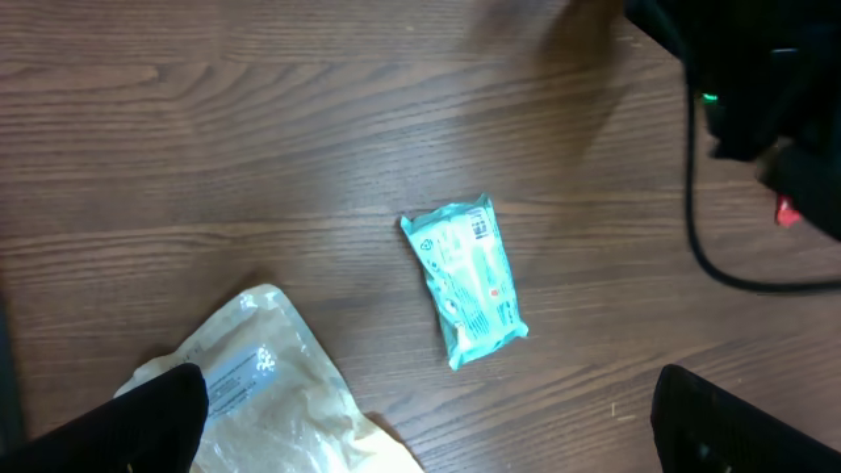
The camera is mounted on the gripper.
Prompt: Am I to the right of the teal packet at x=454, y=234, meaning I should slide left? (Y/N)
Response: N.

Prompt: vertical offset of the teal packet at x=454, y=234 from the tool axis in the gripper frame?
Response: Down 7.8cm.

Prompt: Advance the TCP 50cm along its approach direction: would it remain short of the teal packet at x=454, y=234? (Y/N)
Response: N.

